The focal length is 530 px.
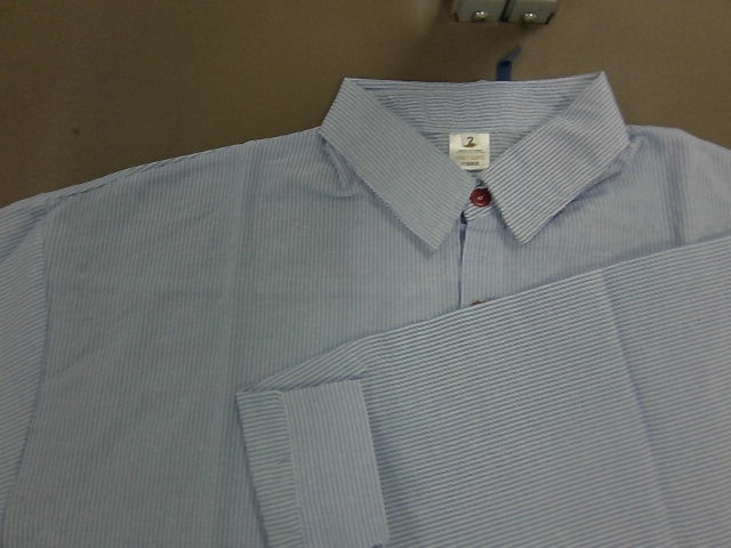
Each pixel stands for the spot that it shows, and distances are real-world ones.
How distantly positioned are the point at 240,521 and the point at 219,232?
0.548ft

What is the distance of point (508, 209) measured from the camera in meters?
0.33

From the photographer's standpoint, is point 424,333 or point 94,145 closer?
point 424,333

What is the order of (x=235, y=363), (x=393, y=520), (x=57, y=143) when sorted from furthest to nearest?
(x=57, y=143)
(x=235, y=363)
(x=393, y=520)

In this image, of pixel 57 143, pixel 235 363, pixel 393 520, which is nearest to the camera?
pixel 393 520

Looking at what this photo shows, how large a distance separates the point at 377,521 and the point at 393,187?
0.632 feet

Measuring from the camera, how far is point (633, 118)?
0.35 meters

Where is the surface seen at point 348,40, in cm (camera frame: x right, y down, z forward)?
(-1.2, -15.7, 35.7)

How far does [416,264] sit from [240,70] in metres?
0.18

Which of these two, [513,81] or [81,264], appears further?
[513,81]

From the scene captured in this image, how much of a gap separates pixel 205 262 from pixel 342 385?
11.2 cm

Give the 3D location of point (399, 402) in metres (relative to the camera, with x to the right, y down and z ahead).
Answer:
(0.019, 0.075, 0.303)

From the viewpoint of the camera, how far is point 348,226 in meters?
0.33

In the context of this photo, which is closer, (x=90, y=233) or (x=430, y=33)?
(x=90, y=233)

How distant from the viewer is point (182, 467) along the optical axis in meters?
0.29

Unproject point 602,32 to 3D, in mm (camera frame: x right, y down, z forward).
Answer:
(162, -165, 362)

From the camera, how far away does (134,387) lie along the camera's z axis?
0.999 feet

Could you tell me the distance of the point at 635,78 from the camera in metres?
0.35

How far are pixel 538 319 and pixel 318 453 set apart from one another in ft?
0.49

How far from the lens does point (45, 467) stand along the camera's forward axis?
29.3 cm

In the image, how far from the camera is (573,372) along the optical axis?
0.31m

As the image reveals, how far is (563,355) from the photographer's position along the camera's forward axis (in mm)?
310

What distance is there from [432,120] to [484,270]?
105mm
